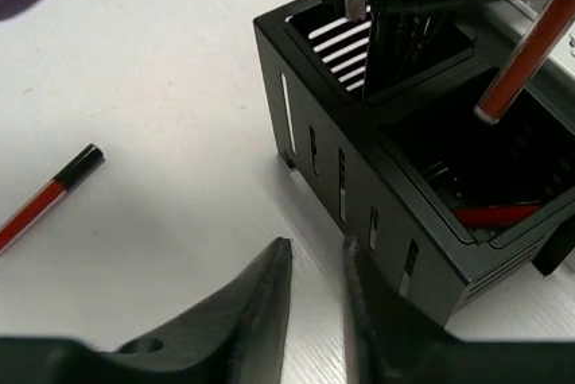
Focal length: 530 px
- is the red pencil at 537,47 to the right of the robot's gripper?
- yes
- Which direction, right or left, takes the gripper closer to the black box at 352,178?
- right
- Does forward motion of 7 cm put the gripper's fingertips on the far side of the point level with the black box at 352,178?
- no
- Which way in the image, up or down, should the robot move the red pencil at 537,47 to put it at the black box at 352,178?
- down
